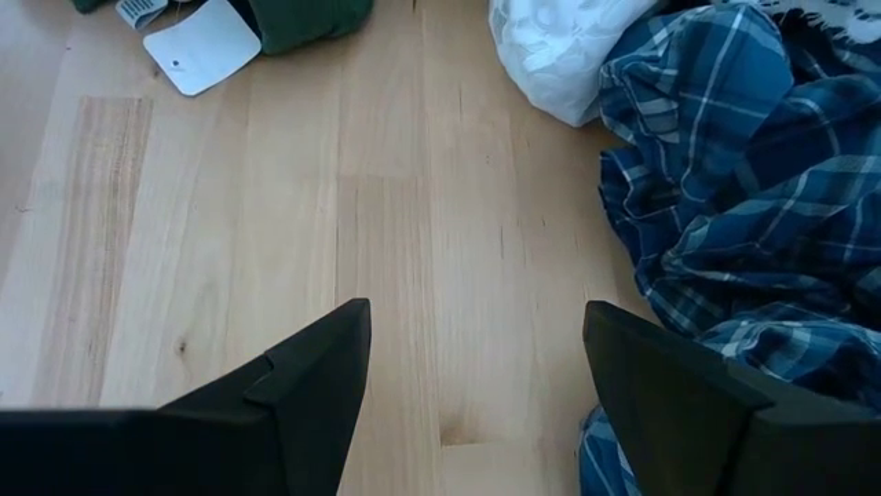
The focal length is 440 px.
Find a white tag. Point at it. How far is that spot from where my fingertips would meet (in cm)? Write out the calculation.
Where the fingertips would meet: at (479, 324), depth: about 10.9 cm
White tag: at (207, 47), depth: about 23.8 cm
Forward = object depth - fingertip depth = 23.8 - 10.9 = 12.9 cm
Right of the fingertips: about -13.5 cm
Down from the fingertips: about -12.8 cm
Distance = sqrt(forward^2 + right^2 + down^2) = sqrt(12.9^2 + (-13.5)^2 + (-12.8)^2) = 22.6 cm
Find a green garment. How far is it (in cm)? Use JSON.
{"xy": [295, 21], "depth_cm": 23.0}
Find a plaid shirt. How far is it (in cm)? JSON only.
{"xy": [741, 102], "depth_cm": 16.4}
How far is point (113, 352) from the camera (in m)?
0.198
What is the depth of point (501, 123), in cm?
26.2
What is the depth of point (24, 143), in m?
0.228
